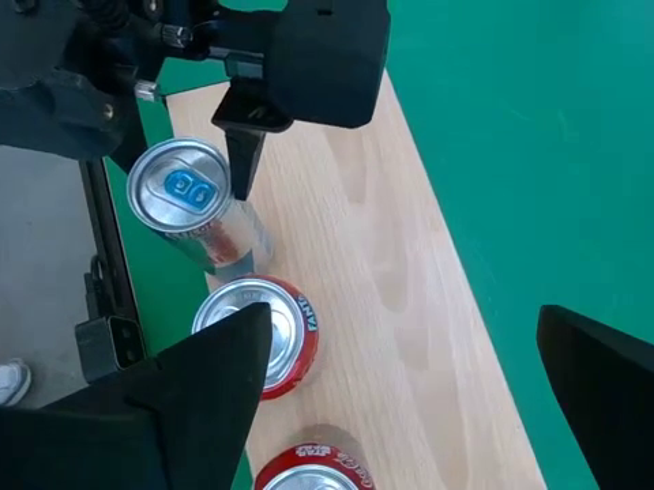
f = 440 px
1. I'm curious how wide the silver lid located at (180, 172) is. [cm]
around 4.9 centimetres
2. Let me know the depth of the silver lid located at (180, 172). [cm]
around 22.3 centimetres
